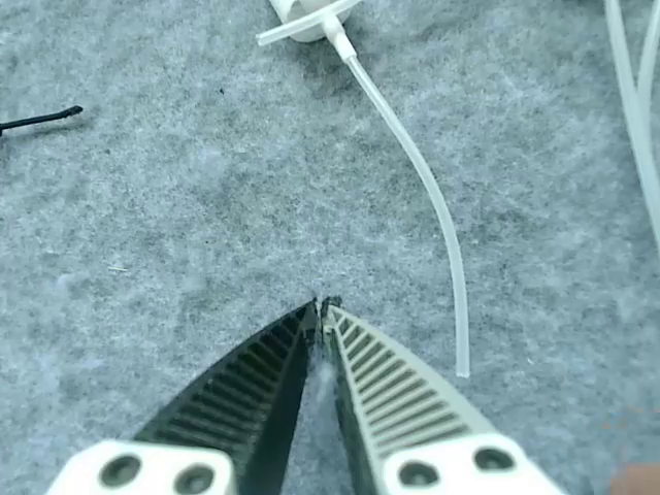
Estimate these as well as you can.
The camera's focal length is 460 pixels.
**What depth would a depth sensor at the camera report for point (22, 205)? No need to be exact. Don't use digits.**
Sixteen centimetres

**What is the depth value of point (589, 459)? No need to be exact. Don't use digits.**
Twelve centimetres

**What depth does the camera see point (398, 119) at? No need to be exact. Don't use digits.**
Fourteen centimetres

